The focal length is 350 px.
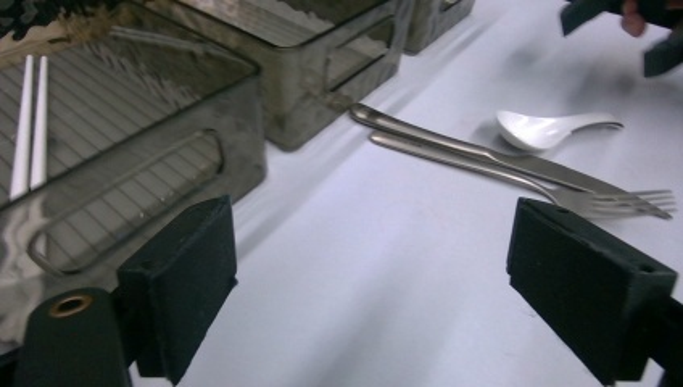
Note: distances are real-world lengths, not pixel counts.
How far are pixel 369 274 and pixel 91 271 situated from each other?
13.2cm

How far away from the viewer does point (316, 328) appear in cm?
17.1

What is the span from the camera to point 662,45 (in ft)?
0.75

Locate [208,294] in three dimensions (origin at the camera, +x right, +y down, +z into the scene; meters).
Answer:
(-0.031, 0.024, 0.082)

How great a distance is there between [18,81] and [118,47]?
0.08 m

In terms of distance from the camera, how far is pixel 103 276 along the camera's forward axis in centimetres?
16.1

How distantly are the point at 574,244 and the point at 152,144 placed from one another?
150 millimetres

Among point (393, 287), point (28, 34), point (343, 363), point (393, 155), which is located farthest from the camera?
point (28, 34)

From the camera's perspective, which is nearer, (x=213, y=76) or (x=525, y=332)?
(x=525, y=332)

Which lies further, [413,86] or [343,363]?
[413,86]

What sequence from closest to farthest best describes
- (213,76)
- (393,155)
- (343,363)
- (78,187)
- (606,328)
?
1. (606,328)
2. (78,187)
3. (343,363)
4. (213,76)
5. (393,155)

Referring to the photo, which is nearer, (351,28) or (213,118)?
(213,118)

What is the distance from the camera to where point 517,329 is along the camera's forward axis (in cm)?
17.9

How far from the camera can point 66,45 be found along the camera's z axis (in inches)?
11.94

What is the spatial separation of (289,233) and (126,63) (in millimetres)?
202

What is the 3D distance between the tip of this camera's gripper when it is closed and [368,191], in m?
0.12

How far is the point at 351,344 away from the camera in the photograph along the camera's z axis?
0.550ft

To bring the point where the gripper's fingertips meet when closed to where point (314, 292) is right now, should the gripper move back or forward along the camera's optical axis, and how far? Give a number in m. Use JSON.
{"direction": "forward", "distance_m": 0.069}

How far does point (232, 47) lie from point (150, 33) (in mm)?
74

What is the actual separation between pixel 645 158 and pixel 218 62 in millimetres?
323

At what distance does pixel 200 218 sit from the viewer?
0.273 feet

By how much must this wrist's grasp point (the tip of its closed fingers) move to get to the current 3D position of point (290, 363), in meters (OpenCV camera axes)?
(-0.033, 0.070, 0.046)

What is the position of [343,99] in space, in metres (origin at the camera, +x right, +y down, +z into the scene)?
(0.002, -0.071, 0.264)

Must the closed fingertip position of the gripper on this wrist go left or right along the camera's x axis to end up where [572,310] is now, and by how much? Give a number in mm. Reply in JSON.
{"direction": "right", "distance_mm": 41}

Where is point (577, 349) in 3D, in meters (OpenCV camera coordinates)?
(0.051, 0.033, 0.075)

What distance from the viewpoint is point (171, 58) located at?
0.756 ft

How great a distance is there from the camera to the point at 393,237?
8.22 inches
